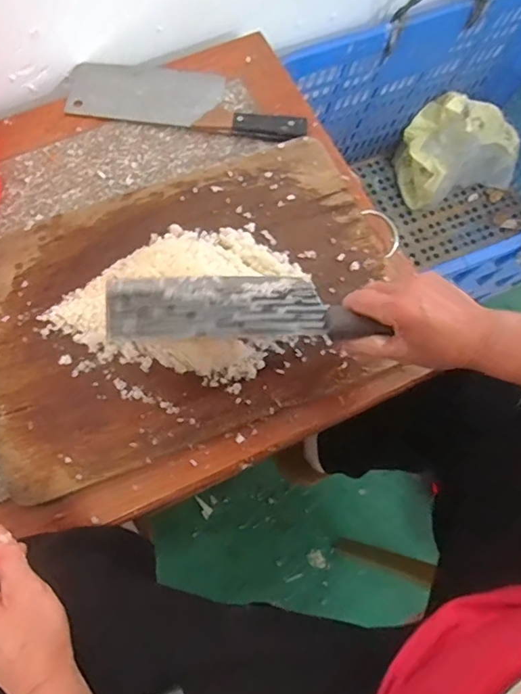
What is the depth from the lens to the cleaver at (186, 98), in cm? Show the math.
Edge pixels: (66, 87), (306, 119)
Real span across the view ≈ 30.0 cm
Span in the image = √((306 - 66)² + (119 - 87)²) = 242 px
Focal length ≈ 510 px
Distance = focal length · real span / span in the image = 510 · 30.0 / 242 = 63.2 cm
